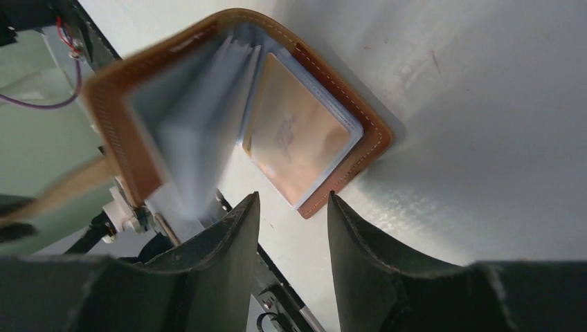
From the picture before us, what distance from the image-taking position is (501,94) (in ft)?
0.285

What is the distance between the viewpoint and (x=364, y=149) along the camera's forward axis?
130mm

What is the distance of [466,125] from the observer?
99mm

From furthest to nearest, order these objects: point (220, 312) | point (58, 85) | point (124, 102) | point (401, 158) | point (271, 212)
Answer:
point (58, 85)
point (271, 212)
point (401, 158)
point (124, 102)
point (220, 312)

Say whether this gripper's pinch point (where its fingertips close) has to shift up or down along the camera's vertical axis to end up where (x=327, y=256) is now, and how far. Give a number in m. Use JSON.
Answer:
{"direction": "down", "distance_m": 0.047}

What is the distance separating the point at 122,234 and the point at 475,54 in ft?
4.136

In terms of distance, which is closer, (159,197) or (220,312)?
(220,312)

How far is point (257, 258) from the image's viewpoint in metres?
0.327

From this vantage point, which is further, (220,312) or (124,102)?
(124,102)

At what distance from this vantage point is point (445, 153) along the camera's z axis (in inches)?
4.28

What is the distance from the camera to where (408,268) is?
0.214 ft

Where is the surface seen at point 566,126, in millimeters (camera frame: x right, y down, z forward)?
(73, -11, 79)

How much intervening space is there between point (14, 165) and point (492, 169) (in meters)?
1.790

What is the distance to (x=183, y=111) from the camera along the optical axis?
0.387 ft

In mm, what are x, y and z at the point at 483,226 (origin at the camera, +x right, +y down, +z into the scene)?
(71, 23, 111)

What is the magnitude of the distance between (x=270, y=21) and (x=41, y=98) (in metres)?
0.924

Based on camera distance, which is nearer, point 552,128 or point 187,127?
point 552,128

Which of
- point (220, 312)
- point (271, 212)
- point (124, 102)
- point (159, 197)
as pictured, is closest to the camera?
point (220, 312)

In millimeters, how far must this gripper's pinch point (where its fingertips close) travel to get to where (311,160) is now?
22

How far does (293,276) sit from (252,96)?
186mm

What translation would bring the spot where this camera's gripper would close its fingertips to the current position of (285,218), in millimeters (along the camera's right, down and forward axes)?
(-7, 23, 82)

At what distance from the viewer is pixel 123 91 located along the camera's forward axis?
0.098 meters

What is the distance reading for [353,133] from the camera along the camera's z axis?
12.6cm

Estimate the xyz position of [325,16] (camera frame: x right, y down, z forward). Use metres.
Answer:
(0.012, -0.060, 0.118)

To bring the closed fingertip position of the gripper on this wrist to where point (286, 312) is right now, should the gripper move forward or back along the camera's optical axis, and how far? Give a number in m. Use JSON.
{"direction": "forward", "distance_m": 0.167}

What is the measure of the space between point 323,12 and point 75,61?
1.859 ft
